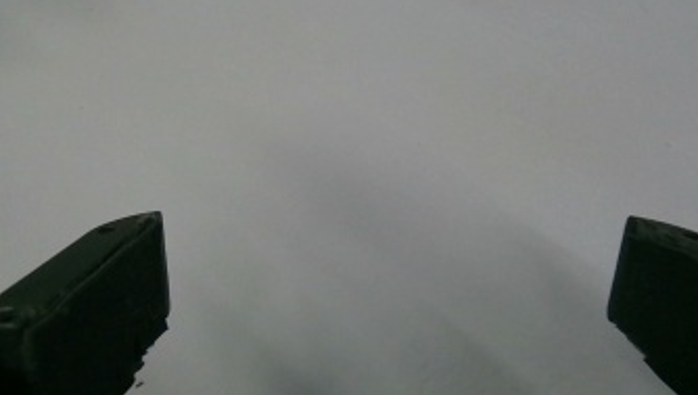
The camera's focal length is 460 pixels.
Q: Find the distance between the spot at (15, 82) and the camera. Measure in meters.
A: 0.194 metres.
Q: Find the distance between the spot at (431, 24) and the camera. Measure in meters.
A: 0.210 metres.
Q: Find the distance between the spot at (552, 239) and the camera. Measure in meters.
A: 0.143 metres.
Q: Find the distance between the spot at (680, 176) and the camera. Measure in meters.
A: 0.156 metres.
Q: Find the distance between the spot at (613, 235) and the camera. Measure in meters.
A: 0.143 metres.
Q: Find the distance between the spot at (103, 241) and the camera. Measure in meters.
A: 0.070 metres.
Q: distance from camera to the spot at (667, 370) in meters?
A: 0.079 metres.
Q: I want to know how far the spot at (680, 176) is from the spot at (613, 235). Measure in meters.
A: 0.038 metres.
